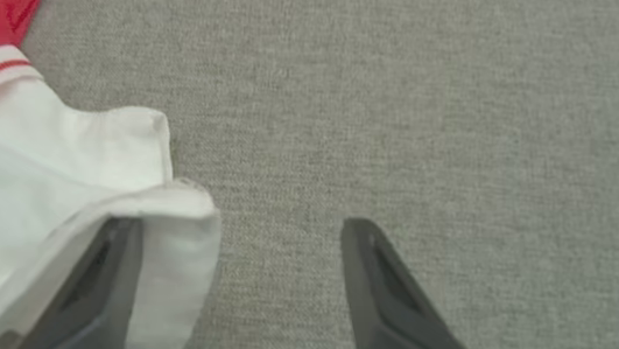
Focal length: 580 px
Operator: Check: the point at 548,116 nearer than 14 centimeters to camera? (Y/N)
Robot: N
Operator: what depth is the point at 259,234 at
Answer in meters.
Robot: 0.160 meters
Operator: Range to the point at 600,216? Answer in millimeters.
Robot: 174 millimeters
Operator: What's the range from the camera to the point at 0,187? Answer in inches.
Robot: 5.5 inches
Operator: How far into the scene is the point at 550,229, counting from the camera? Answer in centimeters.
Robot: 17.0 centimeters
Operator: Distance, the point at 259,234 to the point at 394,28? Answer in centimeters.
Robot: 8.9 centimeters
